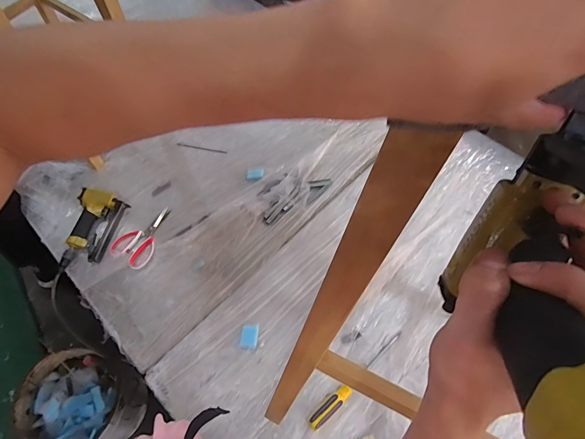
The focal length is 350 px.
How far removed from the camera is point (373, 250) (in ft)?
1.01

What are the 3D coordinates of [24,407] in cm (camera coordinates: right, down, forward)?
(-77.6, 54.5, 95.9)

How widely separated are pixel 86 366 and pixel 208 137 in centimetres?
83.0

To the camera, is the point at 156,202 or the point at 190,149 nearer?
the point at 156,202

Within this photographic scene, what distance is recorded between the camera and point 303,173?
1009mm

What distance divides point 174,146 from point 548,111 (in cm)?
102.8

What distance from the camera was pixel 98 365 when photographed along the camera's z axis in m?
1.10

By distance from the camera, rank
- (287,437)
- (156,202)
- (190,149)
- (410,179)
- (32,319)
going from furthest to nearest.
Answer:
1. (32,319)
2. (190,149)
3. (156,202)
4. (287,437)
5. (410,179)

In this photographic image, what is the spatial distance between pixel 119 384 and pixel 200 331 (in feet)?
1.62

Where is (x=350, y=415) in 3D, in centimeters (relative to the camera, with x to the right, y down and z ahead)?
(12.1, 41.2, 74.4)

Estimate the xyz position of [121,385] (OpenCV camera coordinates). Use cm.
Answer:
(-54.1, 52.4, 106.9)

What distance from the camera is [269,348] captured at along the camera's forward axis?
0.80 m

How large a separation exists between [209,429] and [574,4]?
32.26 inches

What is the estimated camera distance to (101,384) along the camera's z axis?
1089 millimetres

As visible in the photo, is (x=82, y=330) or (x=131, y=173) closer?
(x=131, y=173)

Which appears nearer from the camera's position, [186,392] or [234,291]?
[186,392]

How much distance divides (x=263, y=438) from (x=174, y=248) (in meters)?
0.48

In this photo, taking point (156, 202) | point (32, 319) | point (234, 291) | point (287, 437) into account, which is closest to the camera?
point (287, 437)

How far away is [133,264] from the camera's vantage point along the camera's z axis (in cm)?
87.2

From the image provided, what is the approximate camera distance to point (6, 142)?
0.19 meters

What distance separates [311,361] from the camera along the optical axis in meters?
0.45

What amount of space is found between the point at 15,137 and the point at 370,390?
442mm

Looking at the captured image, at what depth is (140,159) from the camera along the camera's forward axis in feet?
3.38
